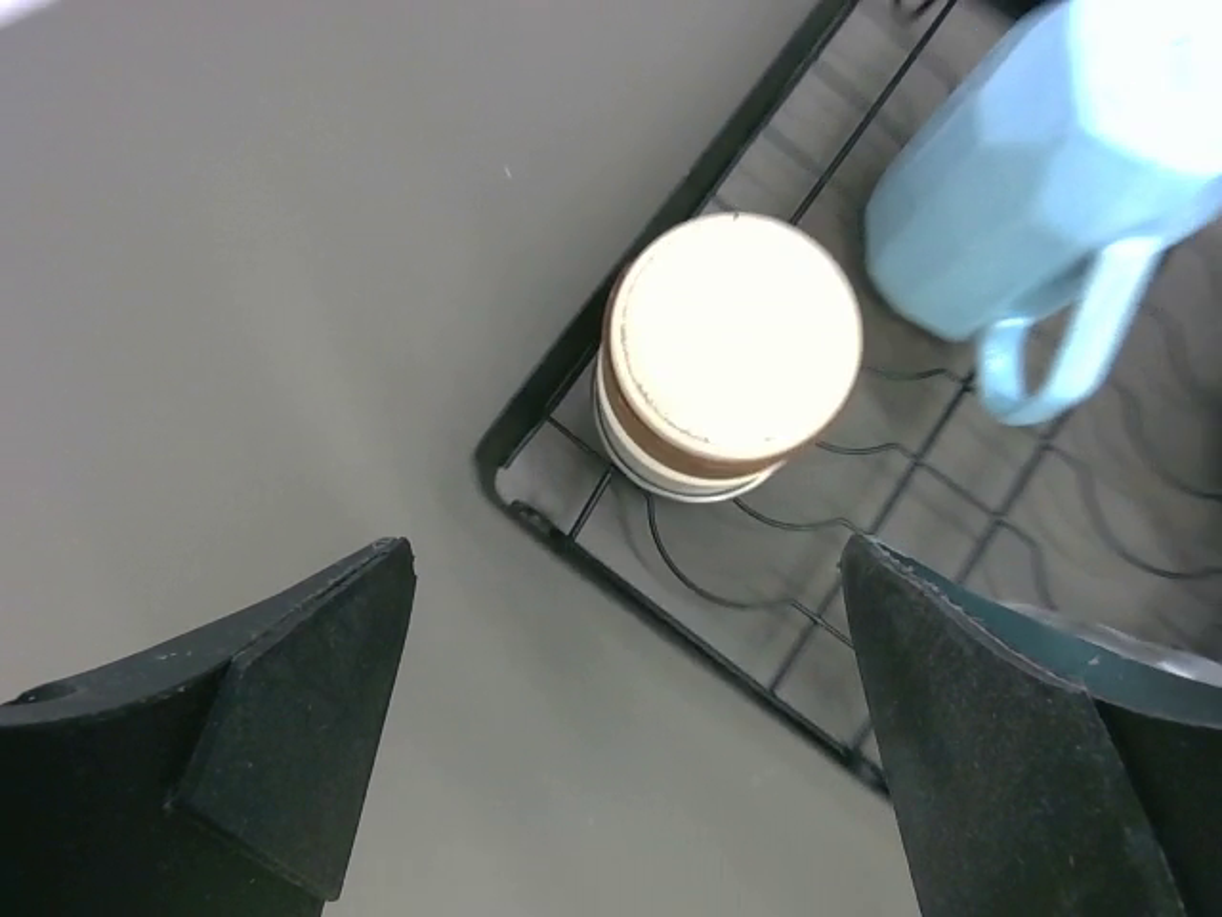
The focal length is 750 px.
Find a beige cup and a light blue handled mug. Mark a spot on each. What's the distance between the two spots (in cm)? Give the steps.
Beige cup: at (732, 325), depth ≈ 19.1 cm
Light blue handled mug: at (1041, 195), depth ≈ 20.0 cm
Gap in the image plane ≈ 9.3 cm
Depth gap = 20.0 - 19.1 = 0.9 cm
Total distance = sqrt(gap in the image plane^2 + depth gap^2) = sqrt(9.3^2 + 0.9^2) = 9.3 cm
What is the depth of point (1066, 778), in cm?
7.2
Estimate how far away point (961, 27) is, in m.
0.306
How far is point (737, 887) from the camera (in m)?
0.275
